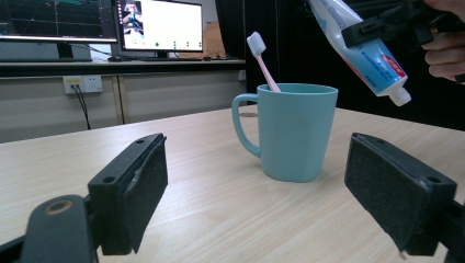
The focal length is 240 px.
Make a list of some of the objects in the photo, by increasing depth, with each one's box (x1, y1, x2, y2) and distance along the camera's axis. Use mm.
1. blue mug: [231, 83, 338, 182], 238 mm
2. pink toothbrush: [247, 32, 281, 92], 293 mm
3. white power outlet: [63, 76, 84, 94], 1204 mm
4. white power outlet: [82, 76, 103, 93], 1254 mm
5. computer monitor: [0, 0, 117, 58], 1394 mm
6. computer monitor: [116, 0, 203, 56], 1652 mm
7. brown cardboard box: [178, 21, 226, 58], 2295 mm

